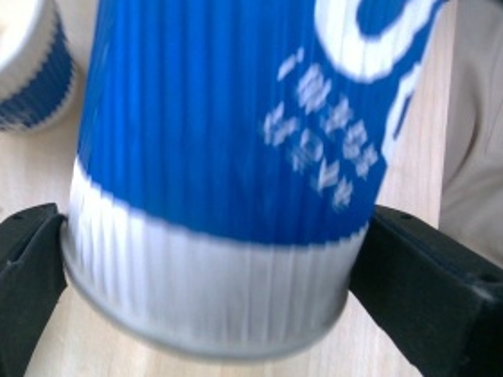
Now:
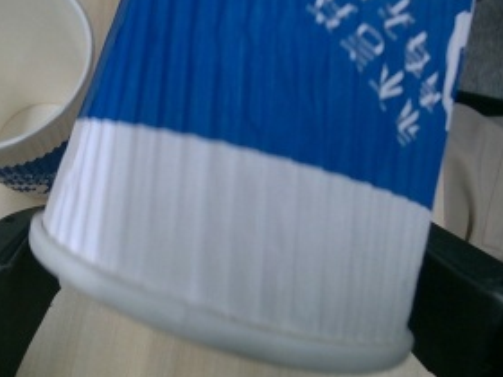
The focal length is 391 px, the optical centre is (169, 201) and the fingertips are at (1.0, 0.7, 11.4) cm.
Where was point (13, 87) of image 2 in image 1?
out of view
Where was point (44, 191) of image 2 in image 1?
[24, 130]
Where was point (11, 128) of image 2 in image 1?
out of view
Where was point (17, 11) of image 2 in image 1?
out of view
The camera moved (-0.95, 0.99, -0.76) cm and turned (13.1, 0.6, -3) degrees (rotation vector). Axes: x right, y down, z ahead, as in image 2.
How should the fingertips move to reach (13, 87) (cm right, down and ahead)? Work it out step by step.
In image 1: out of view, so can't triangulate
Depth: about 21.7 cm
Right of the camera = (x - centre x) * depth / focal length = (13 - 169) * 21.7 / 391 = -8.7 cm
Down from the camera = (y - centre y) * depth / focal length = (87 - 201) * 21.7 / 391 = -6.3 cm
Offset = (right, down, depth) - fingertips = (-8.7, -6.3, 21.7) - (1.0, 0.7, 11.4) = (-9.7, -7.0, 10.3) cm
Between the fingers? no
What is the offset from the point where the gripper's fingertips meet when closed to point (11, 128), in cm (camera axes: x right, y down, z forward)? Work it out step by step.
In image 1: out of view, so can't triangulate
Depth: about 22.8 cm
Right of the camera = (x - centre x) * depth / focal length = (11 - 169) * 22.8 / 391 = -9.2 cm
Down from the camera = (y - centre y) * depth / focal length = (128 - 201) * 22.8 / 391 = -4.3 cm
Offset = (right, down, depth) - fingertips = (-9.2, -4.3, 22.8) - (1.0, 0.7, 11.4) = (-10.2, -5.0, 11.4) cm
Between the fingers? no
